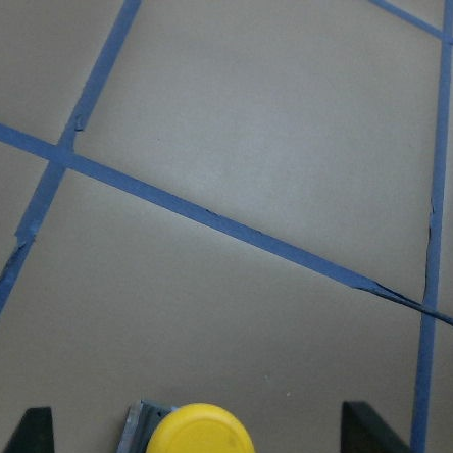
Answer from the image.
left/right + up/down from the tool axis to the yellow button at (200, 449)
0 centimeters to the right, 1 centimeter down
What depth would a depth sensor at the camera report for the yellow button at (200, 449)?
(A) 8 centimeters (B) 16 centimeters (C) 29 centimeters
(B) 16 centimeters
